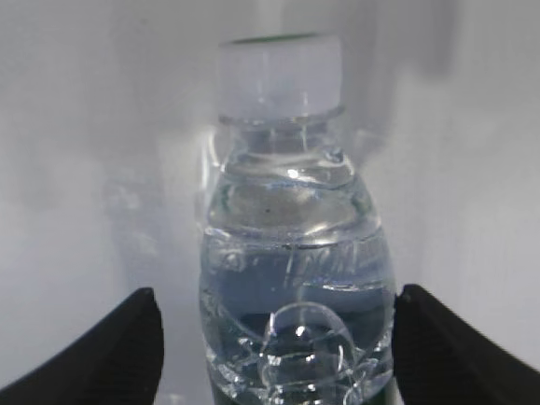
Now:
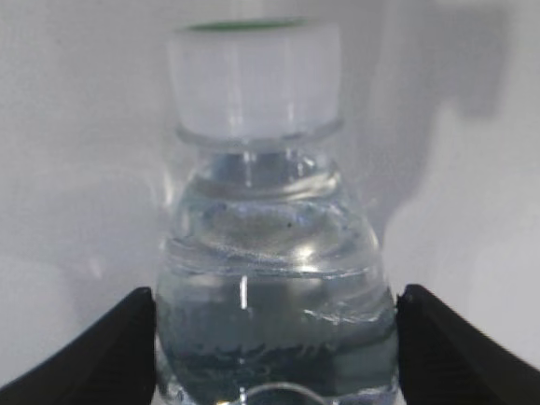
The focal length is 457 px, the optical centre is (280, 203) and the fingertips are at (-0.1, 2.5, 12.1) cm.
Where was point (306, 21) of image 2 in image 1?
[317, 34]
